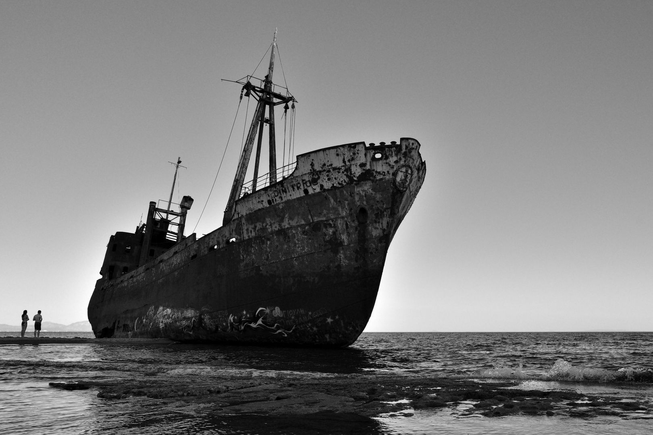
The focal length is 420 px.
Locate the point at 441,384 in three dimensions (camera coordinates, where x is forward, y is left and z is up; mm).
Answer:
(5809, -1590, -2301)

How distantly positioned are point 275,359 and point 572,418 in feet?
24.6

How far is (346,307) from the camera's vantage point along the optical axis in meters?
13.8

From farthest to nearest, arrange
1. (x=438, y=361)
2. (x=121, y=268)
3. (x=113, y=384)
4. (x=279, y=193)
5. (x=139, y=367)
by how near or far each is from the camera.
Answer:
(x=121, y=268), (x=279, y=193), (x=438, y=361), (x=139, y=367), (x=113, y=384)

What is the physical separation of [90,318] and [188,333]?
72.1 ft

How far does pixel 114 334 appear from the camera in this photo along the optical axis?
2734cm

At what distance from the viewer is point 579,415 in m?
3.71

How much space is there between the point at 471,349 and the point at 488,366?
11108 millimetres

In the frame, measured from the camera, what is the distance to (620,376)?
6.83 m

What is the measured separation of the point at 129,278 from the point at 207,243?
11513 millimetres

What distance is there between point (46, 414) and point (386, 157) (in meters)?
11.6

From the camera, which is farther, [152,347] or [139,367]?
[152,347]

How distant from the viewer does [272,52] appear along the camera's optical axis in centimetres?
2236

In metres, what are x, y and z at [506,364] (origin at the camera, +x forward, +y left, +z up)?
(12.20, -5.21, -4.26)

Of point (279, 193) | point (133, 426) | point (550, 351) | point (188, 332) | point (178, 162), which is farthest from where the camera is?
point (178, 162)

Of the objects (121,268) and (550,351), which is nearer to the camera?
(550,351)

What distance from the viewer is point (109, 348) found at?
15.1 m

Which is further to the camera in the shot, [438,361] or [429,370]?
[438,361]

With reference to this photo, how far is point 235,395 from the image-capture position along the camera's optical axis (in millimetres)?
4645

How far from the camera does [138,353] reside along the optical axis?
12.1 metres

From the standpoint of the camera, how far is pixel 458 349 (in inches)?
849

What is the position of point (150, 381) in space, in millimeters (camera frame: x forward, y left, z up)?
(5863, 2446, -2283)

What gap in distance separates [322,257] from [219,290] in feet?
15.9
